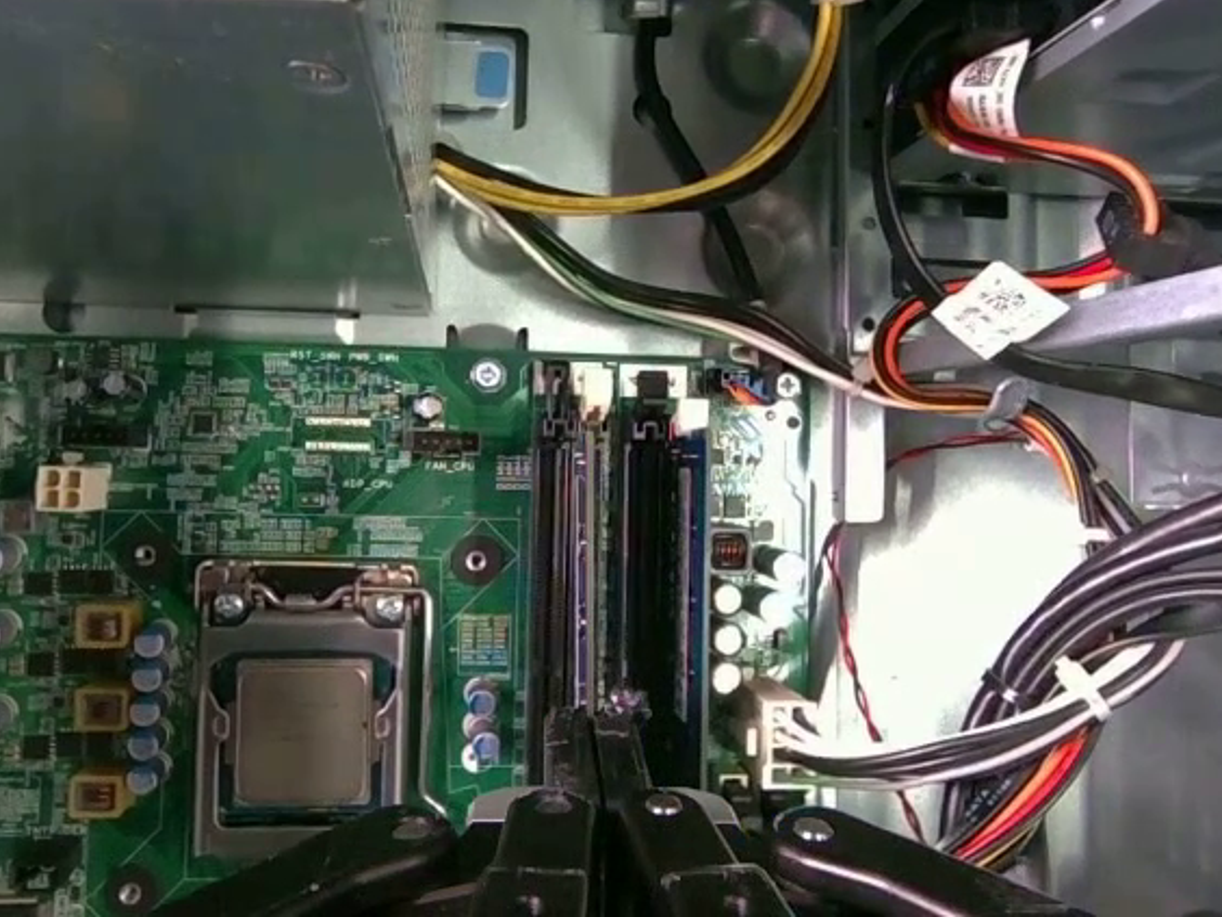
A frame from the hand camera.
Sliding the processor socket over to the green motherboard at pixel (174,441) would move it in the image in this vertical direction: up.
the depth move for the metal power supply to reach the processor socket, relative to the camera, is farther
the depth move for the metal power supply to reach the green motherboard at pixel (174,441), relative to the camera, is farther
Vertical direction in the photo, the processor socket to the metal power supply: up.
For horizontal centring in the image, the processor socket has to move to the right.
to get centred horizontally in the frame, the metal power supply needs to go right.
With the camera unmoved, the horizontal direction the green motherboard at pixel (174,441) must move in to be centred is right.
